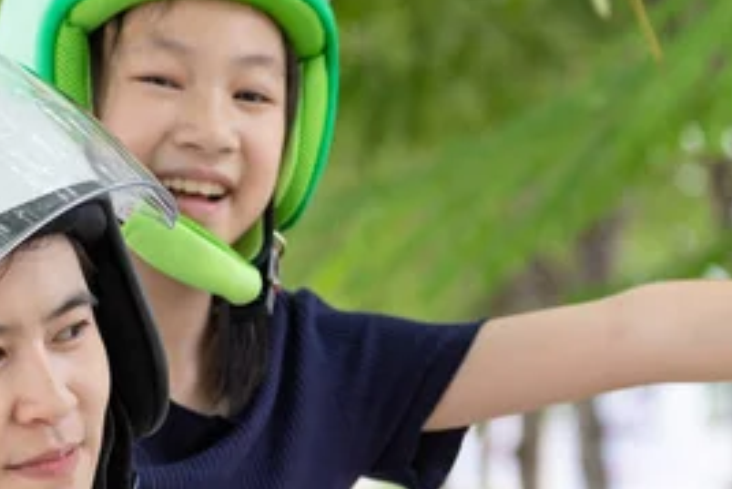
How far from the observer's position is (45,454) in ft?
6.27

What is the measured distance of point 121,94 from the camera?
2636mm

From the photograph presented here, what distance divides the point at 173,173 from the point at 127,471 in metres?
0.65

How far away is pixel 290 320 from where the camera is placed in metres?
2.90

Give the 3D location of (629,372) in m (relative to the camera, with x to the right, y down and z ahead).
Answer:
(0.34, 0.17, 2.73)

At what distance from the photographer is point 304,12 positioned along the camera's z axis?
2.70 metres

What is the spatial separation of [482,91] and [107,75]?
336 centimetres

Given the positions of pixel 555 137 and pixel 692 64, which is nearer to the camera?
pixel 692 64

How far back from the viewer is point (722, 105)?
127 inches

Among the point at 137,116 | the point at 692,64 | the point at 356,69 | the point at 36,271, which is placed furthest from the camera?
the point at 356,69

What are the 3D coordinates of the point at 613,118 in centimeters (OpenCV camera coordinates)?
(46, -23, 389)

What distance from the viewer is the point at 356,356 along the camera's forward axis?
2.87m

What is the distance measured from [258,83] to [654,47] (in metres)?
0.50

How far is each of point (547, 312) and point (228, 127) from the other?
0.50 meters

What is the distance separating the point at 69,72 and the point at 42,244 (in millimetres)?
832

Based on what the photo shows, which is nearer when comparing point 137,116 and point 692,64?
point 137,116

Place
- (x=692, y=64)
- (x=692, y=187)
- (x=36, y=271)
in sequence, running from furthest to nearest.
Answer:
(x=692, y=187) > (x=692, y=64) > (x=36, y=271)

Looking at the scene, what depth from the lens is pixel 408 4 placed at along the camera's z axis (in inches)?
219

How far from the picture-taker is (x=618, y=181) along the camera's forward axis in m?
3.83

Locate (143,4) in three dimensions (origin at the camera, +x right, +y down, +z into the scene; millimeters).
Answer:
(-277, -298, 2640)

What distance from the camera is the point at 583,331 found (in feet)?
8.91

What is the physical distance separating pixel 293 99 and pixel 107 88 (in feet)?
0.85
